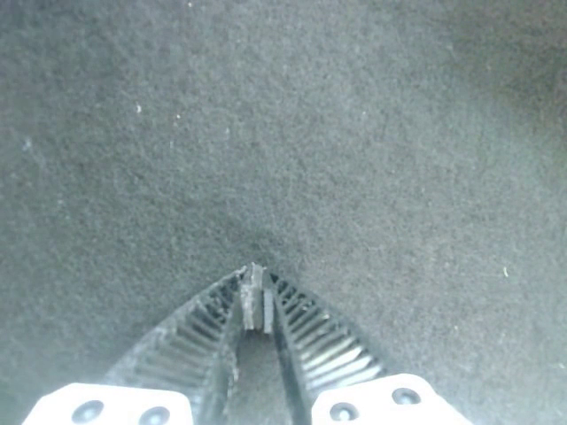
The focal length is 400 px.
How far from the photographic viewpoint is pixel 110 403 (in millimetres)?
77

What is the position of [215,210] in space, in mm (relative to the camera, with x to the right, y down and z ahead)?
(-22, 2, 138)

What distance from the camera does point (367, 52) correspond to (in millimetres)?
143

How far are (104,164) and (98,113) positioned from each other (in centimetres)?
1.7

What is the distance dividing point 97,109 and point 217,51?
4.5cm

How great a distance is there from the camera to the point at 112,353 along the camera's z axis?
0.13 meters

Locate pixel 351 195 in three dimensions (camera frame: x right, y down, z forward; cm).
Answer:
(2.6, -0.4, 14.4)

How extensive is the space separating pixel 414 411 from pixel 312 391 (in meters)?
0.02

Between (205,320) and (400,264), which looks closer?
(205,320)

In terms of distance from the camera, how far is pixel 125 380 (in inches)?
3.43

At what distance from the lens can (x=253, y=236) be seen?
5.47 inches

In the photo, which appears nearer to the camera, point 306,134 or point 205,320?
point 205,320

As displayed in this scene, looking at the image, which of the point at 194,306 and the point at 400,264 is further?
the point at 400,264

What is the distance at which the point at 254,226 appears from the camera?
0.14 meters

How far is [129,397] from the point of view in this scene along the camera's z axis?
7.8cm

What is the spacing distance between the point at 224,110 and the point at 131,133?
32mm

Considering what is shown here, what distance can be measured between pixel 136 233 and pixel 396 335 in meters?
0.10

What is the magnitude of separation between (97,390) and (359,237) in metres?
0.10

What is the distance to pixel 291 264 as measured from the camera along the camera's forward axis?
0.14m

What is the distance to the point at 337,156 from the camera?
0.469 ft

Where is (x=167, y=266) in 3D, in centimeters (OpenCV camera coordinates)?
(-3.8, 2.1, 13.6)
